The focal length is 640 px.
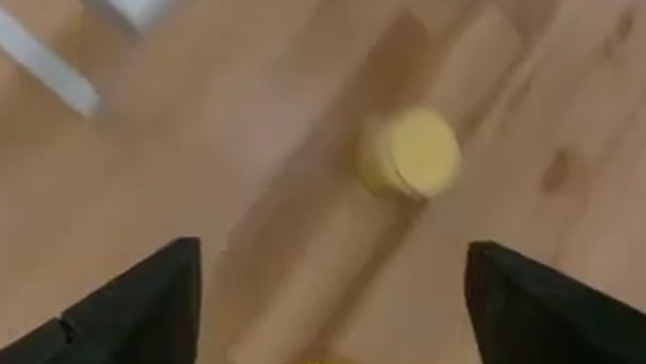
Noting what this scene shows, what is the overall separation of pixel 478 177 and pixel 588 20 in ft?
0.521

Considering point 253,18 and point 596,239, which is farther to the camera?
point 596,239

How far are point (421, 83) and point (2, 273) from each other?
0.266 m

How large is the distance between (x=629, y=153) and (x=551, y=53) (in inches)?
3.71

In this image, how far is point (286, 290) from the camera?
0.355 metres

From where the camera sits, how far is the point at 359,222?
37.8 centimetres

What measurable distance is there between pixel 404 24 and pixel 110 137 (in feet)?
0.649

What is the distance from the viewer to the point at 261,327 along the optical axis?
346mm

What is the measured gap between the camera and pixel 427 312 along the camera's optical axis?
38.9cm

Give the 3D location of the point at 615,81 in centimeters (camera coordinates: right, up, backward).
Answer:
(21.3, 7.4, -47.6)

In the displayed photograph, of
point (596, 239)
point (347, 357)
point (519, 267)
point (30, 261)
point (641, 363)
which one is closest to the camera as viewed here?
point (641, 363)

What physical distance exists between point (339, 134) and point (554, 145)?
163mm

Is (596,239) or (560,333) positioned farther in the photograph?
(596,239)

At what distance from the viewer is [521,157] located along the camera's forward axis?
1.417 feet

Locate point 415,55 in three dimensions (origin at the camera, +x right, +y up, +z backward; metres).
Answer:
(0.058, 0.081, -0.408)

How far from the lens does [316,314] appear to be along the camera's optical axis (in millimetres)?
360

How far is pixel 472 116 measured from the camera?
42.0 cm

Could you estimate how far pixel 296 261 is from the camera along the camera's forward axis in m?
0.359

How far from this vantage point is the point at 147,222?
1.075 ft

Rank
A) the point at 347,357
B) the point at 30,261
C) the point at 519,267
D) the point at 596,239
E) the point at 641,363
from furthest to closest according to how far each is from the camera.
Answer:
the point at 596,239
the point at 347,357
the point at 30,261
the point at 519,267
the point at 641,363

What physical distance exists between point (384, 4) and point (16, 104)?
227 millimetres

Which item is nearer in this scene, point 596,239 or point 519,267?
point 519,267

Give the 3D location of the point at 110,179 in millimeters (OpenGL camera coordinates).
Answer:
(-111, 2, -323)
